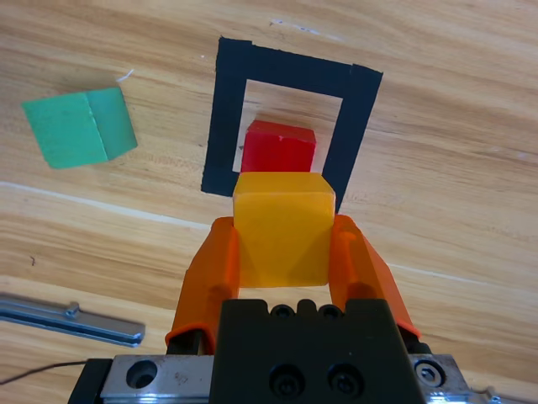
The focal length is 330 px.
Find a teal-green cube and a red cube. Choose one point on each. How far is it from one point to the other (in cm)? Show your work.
Teal-green cube: at (80, 126), depth ≈ 18.7 cm
Red cube: at (278, 147), depth ≈ 18.4 cm
Gap across the image ≈ 11.4 cm
Depth gap = 18.7 - 18.4 = 0.3 cm
Distance = √(gap across the image² + depth gap²) = √(11.4² + 0.3²) = 11.4 cm
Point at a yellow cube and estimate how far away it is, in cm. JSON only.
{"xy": [282, 236], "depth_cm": 13.1}
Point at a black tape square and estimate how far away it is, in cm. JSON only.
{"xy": [224, 119], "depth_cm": 22.0}
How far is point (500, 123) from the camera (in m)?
0.208
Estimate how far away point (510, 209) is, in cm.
23.1
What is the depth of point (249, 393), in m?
0.062
